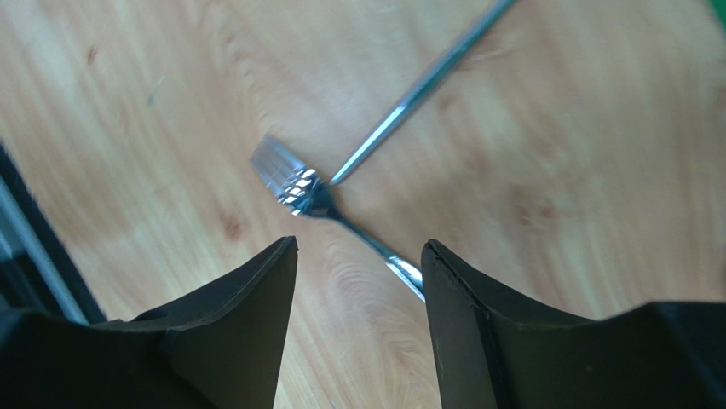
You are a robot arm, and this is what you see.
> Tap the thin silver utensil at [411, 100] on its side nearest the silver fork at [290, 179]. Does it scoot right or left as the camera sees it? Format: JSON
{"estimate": "right"}
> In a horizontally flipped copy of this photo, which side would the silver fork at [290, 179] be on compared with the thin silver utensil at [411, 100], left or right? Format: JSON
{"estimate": "right"}
